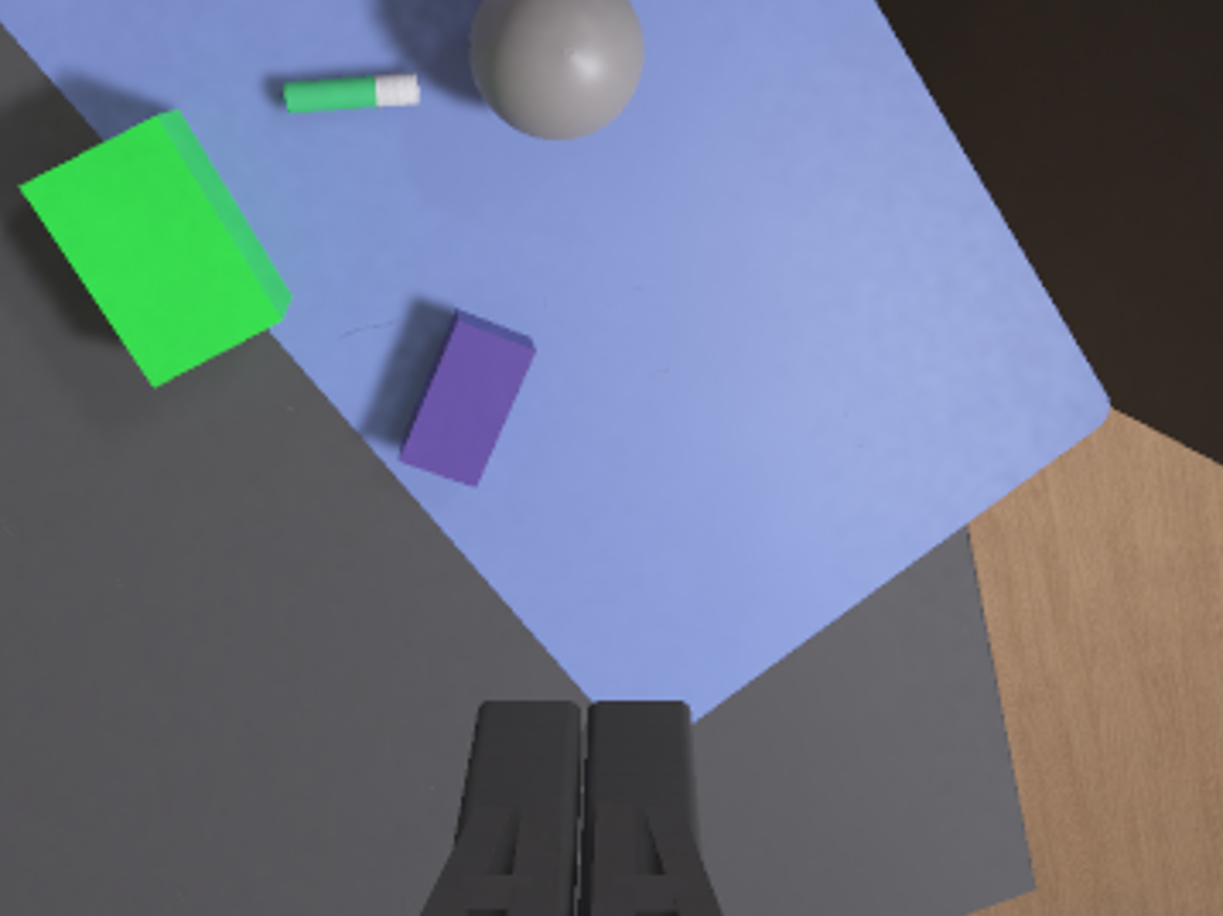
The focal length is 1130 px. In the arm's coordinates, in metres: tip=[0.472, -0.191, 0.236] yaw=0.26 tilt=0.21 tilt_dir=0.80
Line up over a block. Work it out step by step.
Block: at (466, 398)
Going straight down, the gripper lands at: (458, 230)
Gap right in the image ≈ -0.001 m
Gap up in the image ≈ -0.058 m
Image right, in the arm's axes = (cos(yaw), sin(yaw)) = (cos(0.26), sin(0.26)) = (0.966, 0.257)
Image up, in the arm's axes = (-sin(yaw), cos(yaw)) = (-0.257, 0.966)
Move = gap right · image right + gap up · image up = -0.001 · (0.966, 0.257) + (-0.058) · (-0.257, 0.966) = (0.014, -0.056) m
Goal = tip + move = (0.472, -0.191) + (0.014, -0.056) = (0.486, -0.247) m
Length of the move = √(0.014² + (-0.056)²) = 0.058 m
Lined up before moving (within 0.02 m)? 0.058 ≥ 0.02, so no
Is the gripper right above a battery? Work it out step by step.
Battery: at (350, 93)
Going straight down, the gripper lands at: (458, 230)
Gap right in the image ≈ -0.034 m
Gap up in the image ≈ 0.048 m
Image right, in the arm's axes = (cos(yaw), sin(yaw)) = (cos(0.26), sin(0.26)) = (0.966, 0.257)
Image up, in the arm's axes = (-sin(yaw), cos(yaw)) = (-0.257, 0.966)
Move = gap right · image right + gap up · image up = -0.034 · (0.966, 0.257) + 0.048 · (-0.257, 0.966) = (-0.045, 0.038) m
Goal = tip + move = (0.472, -0.191) + (-0.045, 0.038) = (0.427, -0.153) m
Length of the move = √((-0.045)² + 0.038²) = 0.059 m
Lined up (within 0.02 m)? 0.059 ≥ 0.02, so no
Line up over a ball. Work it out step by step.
Ball: at (555, 49)
Going straight down, the gripper lands at: (458, 230)
Gap right in the image ≈ 0.030 m
Gap up in the image ≈ 0.062 m
Image right, in the arm's axes = (cos(yaw), sin(yaw)) = (cos(0.26), sin(0.26)) = (0.966, 0.257)
Image up, in the arm's axes = (-sin(yaw), cos(yaw)) = (-0.257, 0.966)
Move = gap right · image right + gap up · image up = 0.030 · (0.966, 0.257) + 0.062 · (-0.257, 0.966) = (0.013, 0.068) m
Goal = tip + move = (0.472, -0.191) + (0.013, 0.068) = (0.485, -0.123) m
Length of the move = √(0.013² + 0.068²) = 0.069 m
Lined up before moving (within 0.02 m)? 0.069 ≥ 0.02, so no
